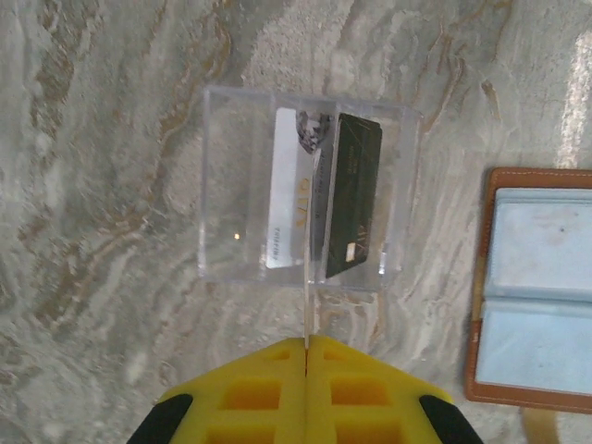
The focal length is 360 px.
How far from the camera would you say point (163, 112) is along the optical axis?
250mm

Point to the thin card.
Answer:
(308, 305)

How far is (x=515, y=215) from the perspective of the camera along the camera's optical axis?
0.219 meters

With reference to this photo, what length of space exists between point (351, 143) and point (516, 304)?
5.88 inches

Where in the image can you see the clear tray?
[231,185]

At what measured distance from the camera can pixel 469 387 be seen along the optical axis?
0.249m

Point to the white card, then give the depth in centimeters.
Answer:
(289, 208), 20.3 centimeters

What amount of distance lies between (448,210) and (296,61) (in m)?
0.137

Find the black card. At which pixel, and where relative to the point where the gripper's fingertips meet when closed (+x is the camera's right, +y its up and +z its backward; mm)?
(356,199), offset (32, 49, -124)

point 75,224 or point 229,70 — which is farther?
point 75,224

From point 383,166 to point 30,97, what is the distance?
0.851ft

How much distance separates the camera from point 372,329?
25.7 centimetres

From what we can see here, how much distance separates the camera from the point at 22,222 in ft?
0.929

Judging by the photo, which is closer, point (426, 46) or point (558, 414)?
point (426, 46)

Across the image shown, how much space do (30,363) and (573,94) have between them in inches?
17.67

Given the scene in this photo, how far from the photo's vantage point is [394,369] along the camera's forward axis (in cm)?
7.2

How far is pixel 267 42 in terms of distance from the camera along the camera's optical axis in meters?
0.232

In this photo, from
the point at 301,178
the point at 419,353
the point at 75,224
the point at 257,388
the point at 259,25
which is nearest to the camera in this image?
the point at 257,388

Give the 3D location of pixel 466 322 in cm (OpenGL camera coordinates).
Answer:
(11.3, -6.8, -24.6)

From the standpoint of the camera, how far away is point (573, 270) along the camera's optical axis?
220 mm

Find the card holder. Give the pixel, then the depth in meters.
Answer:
(532,287), 0.226 meters

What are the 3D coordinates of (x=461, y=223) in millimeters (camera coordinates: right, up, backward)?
(104, -1, -235)
